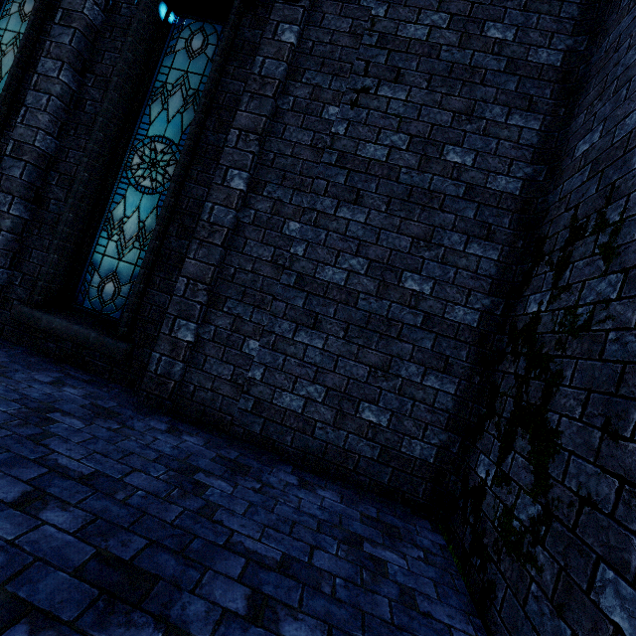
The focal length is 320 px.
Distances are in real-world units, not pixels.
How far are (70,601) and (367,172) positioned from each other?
417 cm

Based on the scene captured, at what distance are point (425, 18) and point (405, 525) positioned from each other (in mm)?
5662

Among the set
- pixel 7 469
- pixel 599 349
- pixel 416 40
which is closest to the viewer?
pixel 599 349

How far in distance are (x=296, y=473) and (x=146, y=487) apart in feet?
4.91

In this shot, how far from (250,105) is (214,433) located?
3986 millimetres

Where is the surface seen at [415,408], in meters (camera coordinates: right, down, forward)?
(1.08, 1.00, 3.51)

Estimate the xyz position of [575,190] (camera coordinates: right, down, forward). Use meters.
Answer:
(2.30, -1.14, 2.83)

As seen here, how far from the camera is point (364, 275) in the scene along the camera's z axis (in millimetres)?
3686

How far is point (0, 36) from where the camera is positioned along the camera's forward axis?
16.8 feet

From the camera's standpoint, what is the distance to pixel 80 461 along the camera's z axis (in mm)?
2408

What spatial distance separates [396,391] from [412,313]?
2.92ft

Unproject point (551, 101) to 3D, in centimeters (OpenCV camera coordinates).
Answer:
(262, -243, 358)

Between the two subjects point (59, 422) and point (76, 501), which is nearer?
point (76, 501)

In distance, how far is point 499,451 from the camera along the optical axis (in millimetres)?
2684

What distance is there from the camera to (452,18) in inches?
149

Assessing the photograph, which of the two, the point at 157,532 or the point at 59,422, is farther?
the point at 59,422

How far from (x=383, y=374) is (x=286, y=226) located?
2.08 m

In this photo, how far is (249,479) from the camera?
2.94 metres

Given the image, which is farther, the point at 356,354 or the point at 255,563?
the point at 356,354

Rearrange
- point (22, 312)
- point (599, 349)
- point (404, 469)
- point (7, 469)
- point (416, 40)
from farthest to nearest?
point (22, 312) > point (416, 40) > point (404, 469) > point (7, 469) > point (599, 349)

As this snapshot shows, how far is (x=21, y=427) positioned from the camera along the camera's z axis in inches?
102

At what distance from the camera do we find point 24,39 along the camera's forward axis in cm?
461

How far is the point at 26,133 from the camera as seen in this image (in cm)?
430
